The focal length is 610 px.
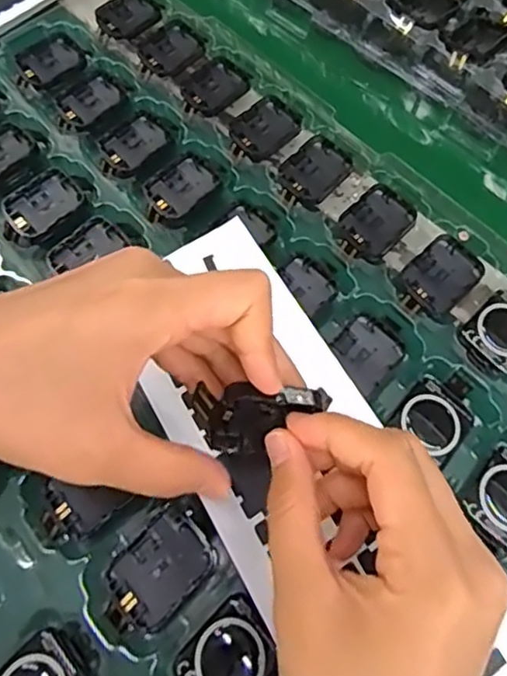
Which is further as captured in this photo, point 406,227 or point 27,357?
point 406,227

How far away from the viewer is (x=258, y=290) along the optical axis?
0.209 metres

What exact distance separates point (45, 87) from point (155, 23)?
8.8cm

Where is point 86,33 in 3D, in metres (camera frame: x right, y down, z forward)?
(-0.116, -0.210, 0.389)

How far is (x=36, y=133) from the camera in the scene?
363mm

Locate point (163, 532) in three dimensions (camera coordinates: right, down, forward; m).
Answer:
(-0.039, 0.080, 0.295)

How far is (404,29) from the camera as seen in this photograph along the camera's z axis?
1.227 feet

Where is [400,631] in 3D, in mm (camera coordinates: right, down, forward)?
(42, 79, 193)

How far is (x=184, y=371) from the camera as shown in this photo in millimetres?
257

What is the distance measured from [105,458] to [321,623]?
8.4 cm

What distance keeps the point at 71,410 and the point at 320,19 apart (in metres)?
0.331

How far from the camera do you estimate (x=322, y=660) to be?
0.675 feet

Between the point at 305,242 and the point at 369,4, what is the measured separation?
189 millimetres

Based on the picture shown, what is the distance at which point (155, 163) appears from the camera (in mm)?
350

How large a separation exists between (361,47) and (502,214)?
0.153 meters

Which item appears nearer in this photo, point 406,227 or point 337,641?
point 337,641

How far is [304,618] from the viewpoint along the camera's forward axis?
211mm

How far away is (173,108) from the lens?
365mm

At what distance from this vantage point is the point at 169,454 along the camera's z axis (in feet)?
0.742

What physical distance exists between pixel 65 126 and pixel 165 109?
2.47 inches
